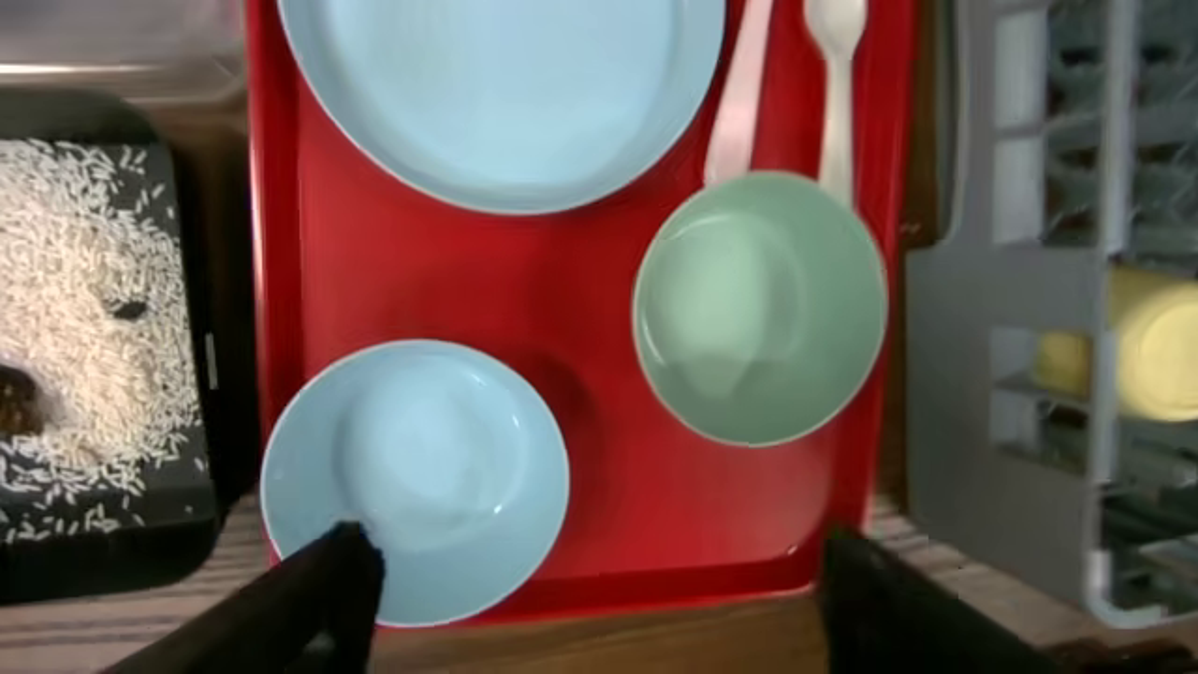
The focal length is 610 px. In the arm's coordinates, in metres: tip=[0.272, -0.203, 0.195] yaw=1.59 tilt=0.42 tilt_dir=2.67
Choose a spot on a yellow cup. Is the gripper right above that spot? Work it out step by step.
Yellow cup: pixel (1154, 298)
Spot straight below the gripper: (518, 387)
Error right in the picture ≈ 0.245 m
Error up in the picture ≈ 0.039 m
Picture right, in the arm's axes = (cos(yaw), sin(yaw)) = (cos(1.59), sin(1.59)) = (-0.019, 1.000)
Picture up, in the arm's axes = (-sin(yaw), cos(yaw)) = (-1.000, -0.019)
Move = error right × picture right + error up × picture up = 0.245 × (-0.019, 1.000) + 0.039 × (-1.000, -0.019) = (-0.044, 0.244) m
Goal = tip + move = (0.272, -0.203) + (-0.044, 0.244) = (0.228, 0.041) m
Distance to move = √((-0.044)² + 0.244²) = 0.248 m
Lined up (within 0.02 m)? 0.248 ≥ 0.02, so no
